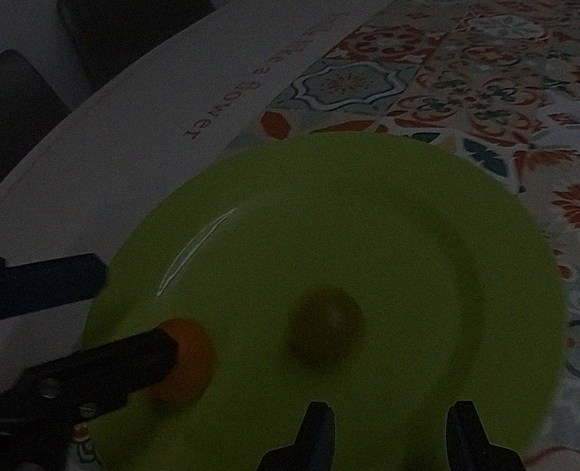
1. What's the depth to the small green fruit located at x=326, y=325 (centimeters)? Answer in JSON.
{"result_cm": 15.5}
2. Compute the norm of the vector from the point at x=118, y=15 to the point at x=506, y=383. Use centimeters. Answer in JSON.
{"result_cm": 105.8}
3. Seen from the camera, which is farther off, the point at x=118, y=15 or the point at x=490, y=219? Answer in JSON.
{"result": "point at x=118, y=15"}
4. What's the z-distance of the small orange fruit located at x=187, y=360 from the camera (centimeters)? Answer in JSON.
{"result_cm": 15.7}
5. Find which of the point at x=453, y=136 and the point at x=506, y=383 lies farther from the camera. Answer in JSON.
{"result": "point at x=453, y=136"}
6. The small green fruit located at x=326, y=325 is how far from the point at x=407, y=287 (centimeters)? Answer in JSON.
{"result_cm": 4.6}
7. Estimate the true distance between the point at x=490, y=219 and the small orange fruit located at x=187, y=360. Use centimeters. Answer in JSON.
{"result_cm": 14.3}
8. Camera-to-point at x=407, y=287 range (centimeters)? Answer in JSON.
{"result_cm": 18.0}
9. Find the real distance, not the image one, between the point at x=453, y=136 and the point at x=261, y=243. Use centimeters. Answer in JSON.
{"result_cm": 14.0}
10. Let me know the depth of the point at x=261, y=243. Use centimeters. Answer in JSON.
{"result_cm": 22.0}
